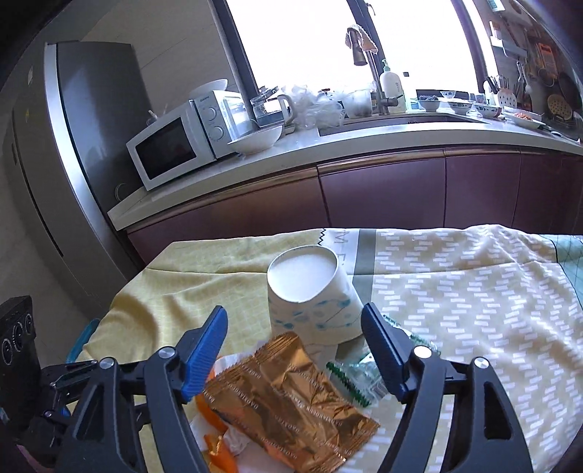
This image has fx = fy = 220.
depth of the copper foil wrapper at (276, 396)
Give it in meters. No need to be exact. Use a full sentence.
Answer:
The depth of the copper foil wrapper at (276, 396) is 0.12 meters.
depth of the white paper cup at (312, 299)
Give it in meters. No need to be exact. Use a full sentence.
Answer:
The depth of the white paper cup at (312, 299) is 0.14 meters.
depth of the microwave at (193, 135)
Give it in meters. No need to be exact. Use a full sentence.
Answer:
The depth of the microwave at (193, 135) is 0.62 meters.
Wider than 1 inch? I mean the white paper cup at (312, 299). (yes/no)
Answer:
yes
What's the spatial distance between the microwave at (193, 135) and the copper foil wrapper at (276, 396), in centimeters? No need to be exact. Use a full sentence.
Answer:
A string stretched from the microwave at (193, 135) to the copper foil wrapper at (276, 396) would measure 76 centimeters.
